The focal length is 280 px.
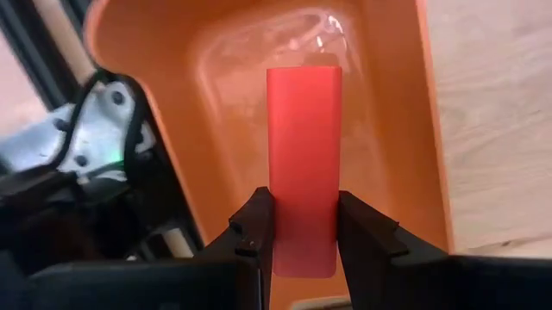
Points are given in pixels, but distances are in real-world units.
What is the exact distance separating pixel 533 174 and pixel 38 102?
37.5 cm

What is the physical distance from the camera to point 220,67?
196 mm

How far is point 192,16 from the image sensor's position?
0.167 metres

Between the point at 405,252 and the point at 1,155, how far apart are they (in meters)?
0.307

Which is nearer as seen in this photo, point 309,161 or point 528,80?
point 309,161

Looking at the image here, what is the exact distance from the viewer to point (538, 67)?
0.569ft

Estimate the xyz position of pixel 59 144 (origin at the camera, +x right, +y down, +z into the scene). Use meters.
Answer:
(-0.171, -0.011, 0.216)

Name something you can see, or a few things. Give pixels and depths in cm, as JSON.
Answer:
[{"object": "bright red block", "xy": [304, 164], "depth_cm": 9.0}]

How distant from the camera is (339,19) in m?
0.177

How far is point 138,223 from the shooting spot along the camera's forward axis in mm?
167

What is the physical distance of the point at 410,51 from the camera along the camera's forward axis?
119 mm

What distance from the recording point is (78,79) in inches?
8.41

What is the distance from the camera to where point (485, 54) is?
0.572 ft

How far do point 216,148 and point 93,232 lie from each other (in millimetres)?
92

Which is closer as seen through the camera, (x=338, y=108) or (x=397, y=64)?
(x=338, y=108)

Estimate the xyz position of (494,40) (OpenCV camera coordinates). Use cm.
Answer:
(13.4, -7.3, 17.2)

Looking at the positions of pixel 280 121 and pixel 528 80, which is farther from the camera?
pixel 528 80

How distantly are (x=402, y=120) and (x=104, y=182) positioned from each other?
16.9cm
